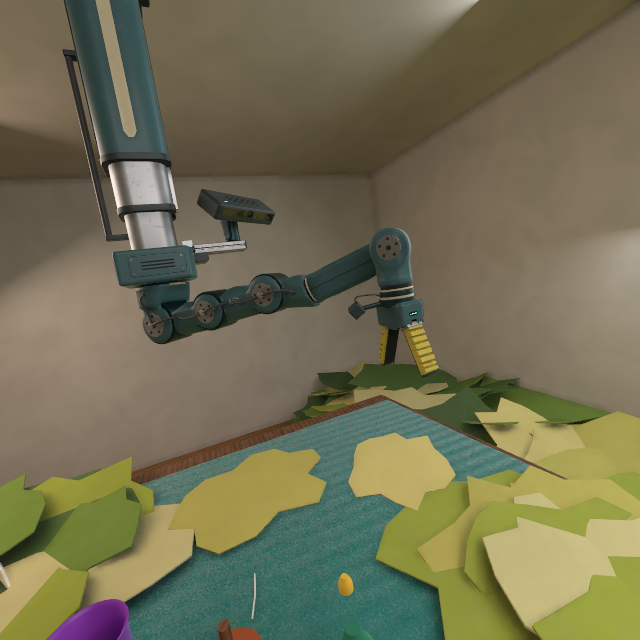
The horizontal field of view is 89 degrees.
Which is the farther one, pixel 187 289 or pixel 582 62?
pixel 582 62

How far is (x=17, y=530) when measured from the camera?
3.314ft

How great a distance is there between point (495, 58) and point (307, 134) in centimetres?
129.9

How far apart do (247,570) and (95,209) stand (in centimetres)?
305.3

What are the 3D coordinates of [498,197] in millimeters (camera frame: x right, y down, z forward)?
(1359, -933, 2484)

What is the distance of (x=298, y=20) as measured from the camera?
142.6 centimetres

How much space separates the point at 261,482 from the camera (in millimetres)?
1147

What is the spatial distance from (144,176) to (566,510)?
1.297m

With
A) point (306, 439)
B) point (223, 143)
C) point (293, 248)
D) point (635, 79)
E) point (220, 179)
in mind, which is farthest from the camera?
point (293, 248)

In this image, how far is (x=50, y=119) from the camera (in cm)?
186.0

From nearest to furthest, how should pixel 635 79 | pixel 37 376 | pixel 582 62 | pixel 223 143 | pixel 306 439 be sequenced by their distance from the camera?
pixel 306 439 < pixel 635 79 < pixel 582 62 < pixel 223 143 < pixel 37 376

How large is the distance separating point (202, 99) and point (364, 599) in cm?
235.3

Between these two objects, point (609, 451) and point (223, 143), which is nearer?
point (609, 451)

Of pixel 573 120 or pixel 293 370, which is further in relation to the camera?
pixel 293 370

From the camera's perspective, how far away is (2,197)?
2530 millimetres

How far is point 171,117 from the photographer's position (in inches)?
79.80

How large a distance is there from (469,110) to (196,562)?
10.569 ft

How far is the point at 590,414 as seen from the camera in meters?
2.124

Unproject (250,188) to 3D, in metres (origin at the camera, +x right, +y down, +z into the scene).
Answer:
(-0.702, -1.328, 3.295)

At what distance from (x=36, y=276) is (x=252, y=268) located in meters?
1.759

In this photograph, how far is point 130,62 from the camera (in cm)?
74.4

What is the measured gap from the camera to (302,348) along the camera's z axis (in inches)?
142.43

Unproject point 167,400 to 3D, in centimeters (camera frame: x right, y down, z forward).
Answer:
(-144.3, 76.1, 308.6)
